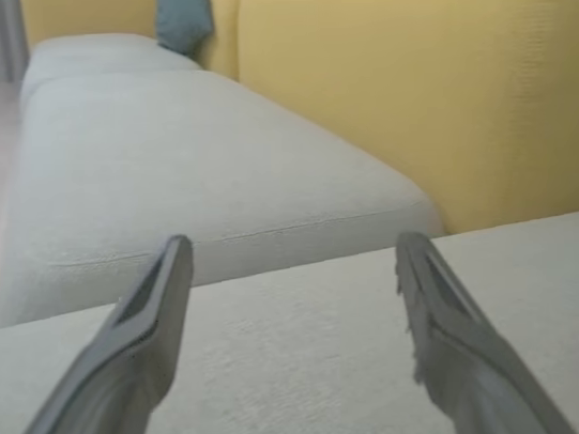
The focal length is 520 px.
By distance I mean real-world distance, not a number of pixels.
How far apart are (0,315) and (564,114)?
71.6 cm

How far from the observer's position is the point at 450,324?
0.262 ft

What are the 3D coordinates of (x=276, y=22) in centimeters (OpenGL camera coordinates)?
(-3.1, 48.2, -128.3)

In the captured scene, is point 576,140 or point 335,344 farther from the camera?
point 576,140

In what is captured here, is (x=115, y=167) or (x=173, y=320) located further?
(x=115, y=167)

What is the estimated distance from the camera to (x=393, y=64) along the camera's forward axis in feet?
2.774

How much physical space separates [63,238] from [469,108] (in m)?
0.536

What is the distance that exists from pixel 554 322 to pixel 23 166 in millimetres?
773

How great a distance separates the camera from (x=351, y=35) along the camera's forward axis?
958 millimetres

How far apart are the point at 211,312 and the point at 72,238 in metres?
0.257

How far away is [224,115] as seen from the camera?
999 mm

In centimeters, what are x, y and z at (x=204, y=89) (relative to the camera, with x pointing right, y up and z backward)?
(-20.7, 31.6, -128.0)

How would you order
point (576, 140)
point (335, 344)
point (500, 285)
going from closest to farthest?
1. point (335, 344)
2. point (500, 285)
3. point (576, 140)

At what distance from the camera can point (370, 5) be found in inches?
34.98

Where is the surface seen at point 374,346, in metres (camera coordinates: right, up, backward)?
(0.056, -0.086, -0.347)

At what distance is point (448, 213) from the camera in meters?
0.769

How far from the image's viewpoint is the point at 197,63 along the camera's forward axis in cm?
191.7

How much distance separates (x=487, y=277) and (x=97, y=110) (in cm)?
82.7

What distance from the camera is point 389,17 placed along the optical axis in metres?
0.845

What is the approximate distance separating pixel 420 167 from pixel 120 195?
0.447 m

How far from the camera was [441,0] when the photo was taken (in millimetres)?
733

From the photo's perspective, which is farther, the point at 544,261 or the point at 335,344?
the point at 544,261

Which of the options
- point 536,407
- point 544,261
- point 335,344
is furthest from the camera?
point 544,261
